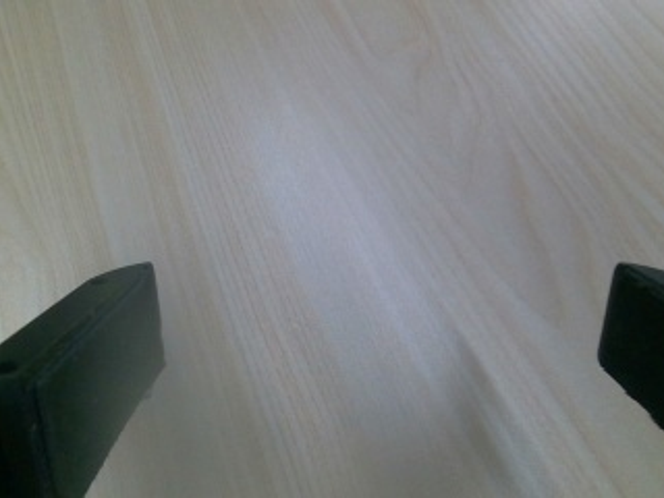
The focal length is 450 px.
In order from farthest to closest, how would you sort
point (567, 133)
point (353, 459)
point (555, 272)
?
1. point (567, 133)
2. point (555, 272)
3. point (353, 459)

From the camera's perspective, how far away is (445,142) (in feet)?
0.57

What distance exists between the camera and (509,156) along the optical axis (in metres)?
0.17

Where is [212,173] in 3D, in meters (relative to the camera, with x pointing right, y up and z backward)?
(-0.045, 0.029, -0.171)

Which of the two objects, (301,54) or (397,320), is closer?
(397,320)

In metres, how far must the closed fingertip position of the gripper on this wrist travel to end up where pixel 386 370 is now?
0.04

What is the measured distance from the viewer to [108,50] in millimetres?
195

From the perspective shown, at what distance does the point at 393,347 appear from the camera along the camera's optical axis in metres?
0.15

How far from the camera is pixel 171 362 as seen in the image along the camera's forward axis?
0.475 feet

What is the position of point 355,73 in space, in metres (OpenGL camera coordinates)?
(0.010, 0.073, -0.188)

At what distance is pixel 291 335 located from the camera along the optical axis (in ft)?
0.48

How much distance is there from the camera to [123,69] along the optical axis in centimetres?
19.1

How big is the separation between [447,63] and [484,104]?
2.5cm

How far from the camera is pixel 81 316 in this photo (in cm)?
6.9

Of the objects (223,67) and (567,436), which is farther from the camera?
(223,67)

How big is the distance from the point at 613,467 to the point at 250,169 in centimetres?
15.4

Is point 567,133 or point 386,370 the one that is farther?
point 567,133

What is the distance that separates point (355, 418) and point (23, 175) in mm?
151

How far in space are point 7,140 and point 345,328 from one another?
15.2cm

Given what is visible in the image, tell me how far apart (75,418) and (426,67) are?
178 millimetres

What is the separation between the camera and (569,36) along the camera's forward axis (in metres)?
0.20

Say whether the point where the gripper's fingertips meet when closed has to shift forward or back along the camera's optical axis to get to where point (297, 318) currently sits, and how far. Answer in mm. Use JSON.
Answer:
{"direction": "forward", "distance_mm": 38}

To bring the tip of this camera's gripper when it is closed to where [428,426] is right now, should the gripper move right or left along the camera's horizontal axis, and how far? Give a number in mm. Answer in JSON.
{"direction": "right", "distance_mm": 19}

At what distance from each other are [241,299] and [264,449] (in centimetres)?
4.7

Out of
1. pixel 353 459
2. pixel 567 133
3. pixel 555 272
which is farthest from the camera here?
pixel 567 133

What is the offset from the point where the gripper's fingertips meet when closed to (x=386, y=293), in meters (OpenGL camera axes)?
(0.008, -0.009, -0.040)

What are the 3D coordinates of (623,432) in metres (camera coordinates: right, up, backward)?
(0.089, -0.056, -0.135)
